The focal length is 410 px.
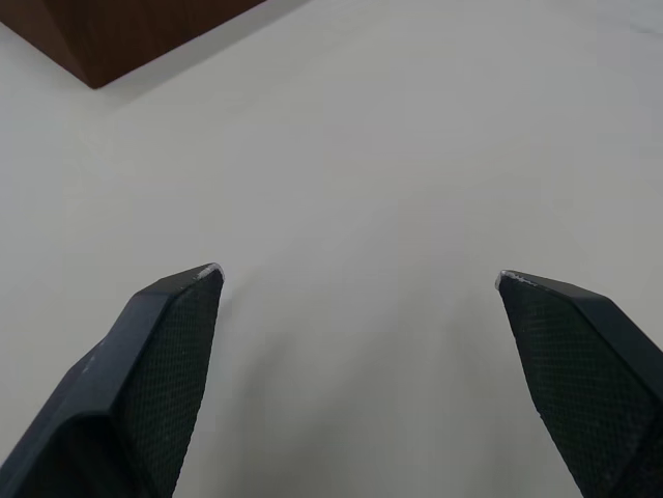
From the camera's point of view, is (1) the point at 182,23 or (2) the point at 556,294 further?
(1) the point at 182,23

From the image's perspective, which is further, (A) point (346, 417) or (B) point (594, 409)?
(A) point (346, 417)

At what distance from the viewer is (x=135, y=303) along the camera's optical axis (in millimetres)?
69

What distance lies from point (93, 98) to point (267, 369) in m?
0.160

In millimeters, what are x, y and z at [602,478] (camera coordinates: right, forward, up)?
(44, 64, -37)

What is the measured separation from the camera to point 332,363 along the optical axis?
0.114 meters

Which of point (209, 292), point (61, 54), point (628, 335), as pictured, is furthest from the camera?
point (61, 54)

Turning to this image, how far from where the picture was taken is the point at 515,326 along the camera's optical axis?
92 millimetres

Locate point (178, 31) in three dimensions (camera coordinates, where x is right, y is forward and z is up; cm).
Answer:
(-7.8, 20.7, 11.3)

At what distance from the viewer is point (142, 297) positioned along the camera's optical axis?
71 mm

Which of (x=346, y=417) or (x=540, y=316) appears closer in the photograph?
(x=540, y=316)

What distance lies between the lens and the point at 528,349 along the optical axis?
0.086 metres

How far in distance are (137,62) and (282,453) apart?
7.66 inches

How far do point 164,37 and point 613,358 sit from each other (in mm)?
228

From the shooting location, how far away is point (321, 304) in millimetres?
124

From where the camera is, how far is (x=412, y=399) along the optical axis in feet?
0.348

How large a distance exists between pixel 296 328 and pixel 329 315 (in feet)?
0.035

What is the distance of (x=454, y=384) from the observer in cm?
10.6

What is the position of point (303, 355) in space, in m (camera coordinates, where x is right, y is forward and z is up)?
(-0.008, 0.115, -0.030)

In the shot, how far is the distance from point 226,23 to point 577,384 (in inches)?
9.39

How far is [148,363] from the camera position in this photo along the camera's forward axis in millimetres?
61

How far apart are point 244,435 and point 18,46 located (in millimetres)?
242

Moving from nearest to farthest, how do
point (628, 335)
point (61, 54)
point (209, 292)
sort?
point (628, 335)
point (209, 292)
point (61, 54)
